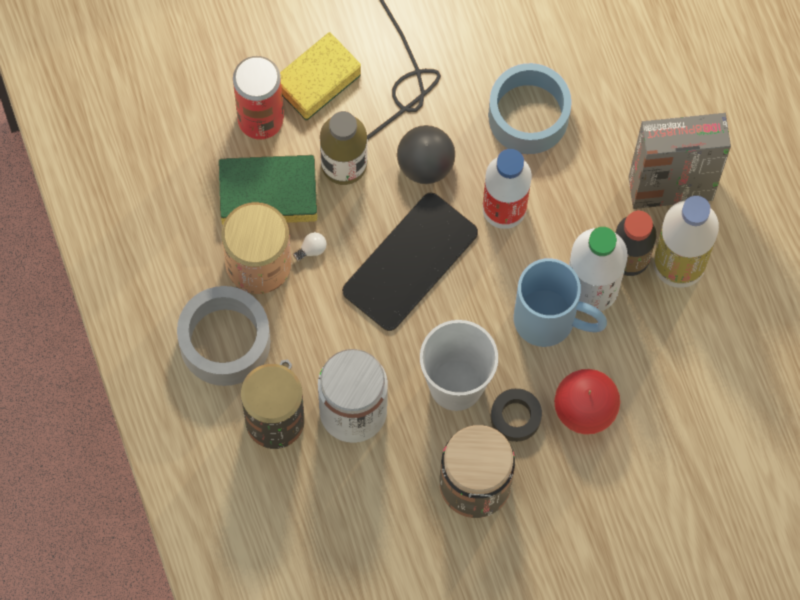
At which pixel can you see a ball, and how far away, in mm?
(426, 154), 3402 mm

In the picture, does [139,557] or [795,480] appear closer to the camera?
[795,480]

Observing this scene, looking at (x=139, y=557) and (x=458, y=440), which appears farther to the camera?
(x=139, y=557)

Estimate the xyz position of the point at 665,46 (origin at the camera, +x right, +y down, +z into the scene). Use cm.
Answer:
(30.7, -29.3, 351.2)

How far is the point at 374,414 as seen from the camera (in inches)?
129.19

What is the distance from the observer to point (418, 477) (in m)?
3.360

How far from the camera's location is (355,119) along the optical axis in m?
3.345

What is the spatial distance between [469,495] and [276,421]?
0.725 feet

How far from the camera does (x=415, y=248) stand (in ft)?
11.250

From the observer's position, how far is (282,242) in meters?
3.322

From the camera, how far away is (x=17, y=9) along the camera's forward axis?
3.518 meters

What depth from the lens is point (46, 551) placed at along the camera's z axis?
158.78 inches

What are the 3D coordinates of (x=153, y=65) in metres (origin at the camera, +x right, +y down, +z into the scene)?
(-0.284, -0.270, 3.500)

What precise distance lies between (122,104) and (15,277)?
2.352ft

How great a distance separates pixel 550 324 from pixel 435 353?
132 mm

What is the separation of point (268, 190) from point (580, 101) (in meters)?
0.376

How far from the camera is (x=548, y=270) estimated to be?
3350 millimetres

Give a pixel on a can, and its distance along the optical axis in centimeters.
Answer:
(258, 97), 334.8 centimeters
